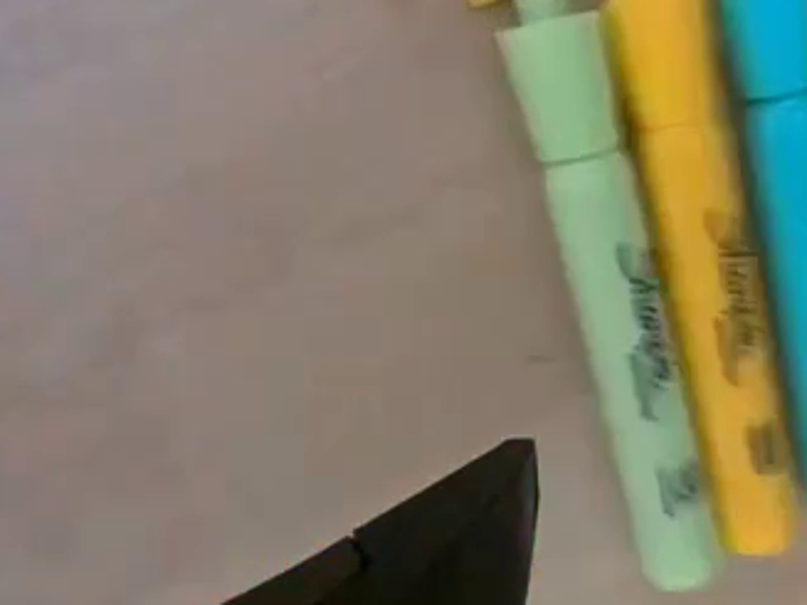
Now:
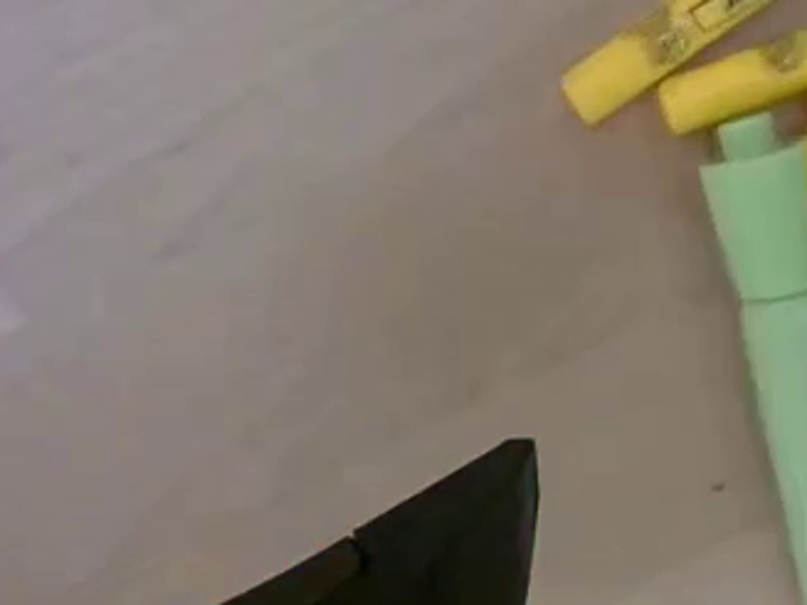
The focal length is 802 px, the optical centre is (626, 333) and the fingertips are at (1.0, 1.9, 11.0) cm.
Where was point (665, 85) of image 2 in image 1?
out of view
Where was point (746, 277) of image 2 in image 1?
[546, 139]
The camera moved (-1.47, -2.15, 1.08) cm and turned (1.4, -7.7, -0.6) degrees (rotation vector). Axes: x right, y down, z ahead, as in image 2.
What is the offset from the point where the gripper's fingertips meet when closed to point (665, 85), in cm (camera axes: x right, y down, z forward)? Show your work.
In image 1: out of view, so can't triangulate
Depth ≈ 13.0 cm
Right of the camera = (x - centre x) × depth / focal length = (665 - 626) × 13.0 / 802 = 0.6 cm
Down from the camera = (y - centre y) × depth / focal length = (85 - 333) × 13.0 / 802 = -4.0 cm
From the fingertips = (right, down, depth) - fingertips = (0.6, -4.0, 13.0) - (1.0, 1.9, 11.0) = (-0.4, -5.9, 2.0) cm
Between the fingers? no
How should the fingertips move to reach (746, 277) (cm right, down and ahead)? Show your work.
In image 1: (546, 139)
Lens distortion: small
With the camera's turn undone = (546, 139) rotated by (-1.4, 7.7, 0.6) degrees = (656, 160)
Disparity in y = 160 - 277 = -117 px
Pixels from centre = 160 - 333 = -173 px
Depth = (focal length × move down - pixels from centre × move ahead) / disparity = (802 × (-2.15) - (-173) × 1.08) / (-117) = (-1724.3 - (-186.84)) / (-117) = -1537.46 / (-117) = 13.1 cm
Right of the camera = (x - centre x) × depth / focal length = (746 - 626) × 13.1 / 802 = 2.0 cm
Down from the camera = (y - centre y) × depth / focal length = (277 - 333) × 13.1 / 802 = -0.9 cm
From the fingertips = (right, down, depth) - fingertips = (2.0, -0.9, 13.1) - (1.0, 1.9, 11.0) = (1.0, -2.8, 2.1) cm
Between the fingers? no
